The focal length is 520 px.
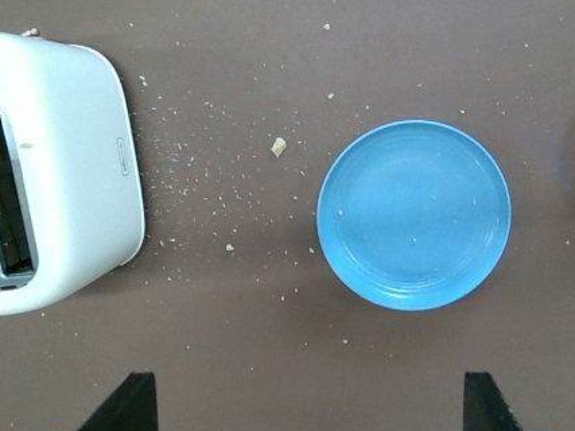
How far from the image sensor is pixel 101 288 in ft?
1.97

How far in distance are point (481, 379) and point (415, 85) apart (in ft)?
1.39

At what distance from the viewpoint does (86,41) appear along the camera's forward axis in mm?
548

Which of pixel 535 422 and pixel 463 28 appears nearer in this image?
pixel 463 28

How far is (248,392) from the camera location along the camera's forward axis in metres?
0.61

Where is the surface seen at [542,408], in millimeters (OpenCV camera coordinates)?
(287, 218, 569)

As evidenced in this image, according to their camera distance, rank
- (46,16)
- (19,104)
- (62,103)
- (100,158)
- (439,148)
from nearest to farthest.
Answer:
(19,104)
(62,103)
(100,158)
(439,148)
(46,16)

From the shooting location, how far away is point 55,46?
0.46 meters

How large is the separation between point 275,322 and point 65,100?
12.11 inches

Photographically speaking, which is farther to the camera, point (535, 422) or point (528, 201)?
point (535, 422)

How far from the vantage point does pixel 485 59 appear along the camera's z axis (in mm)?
502

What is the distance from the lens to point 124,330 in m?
0.61

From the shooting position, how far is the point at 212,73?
540 millimetres

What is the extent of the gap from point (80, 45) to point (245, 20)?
172mm

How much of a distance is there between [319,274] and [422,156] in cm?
16.7

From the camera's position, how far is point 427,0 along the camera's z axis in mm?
498

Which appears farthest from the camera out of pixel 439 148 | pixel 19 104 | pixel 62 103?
pixel 439 148

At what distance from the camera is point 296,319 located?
583 millimetres

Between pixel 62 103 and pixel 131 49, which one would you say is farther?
pixel 131 49

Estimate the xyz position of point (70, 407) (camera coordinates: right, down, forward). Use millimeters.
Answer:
(-245, 218, 636)

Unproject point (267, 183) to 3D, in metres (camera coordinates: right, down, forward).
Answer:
(-0.020, -0.034, 0.556)

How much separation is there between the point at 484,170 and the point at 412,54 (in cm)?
13.8

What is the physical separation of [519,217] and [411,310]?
0.15 metres
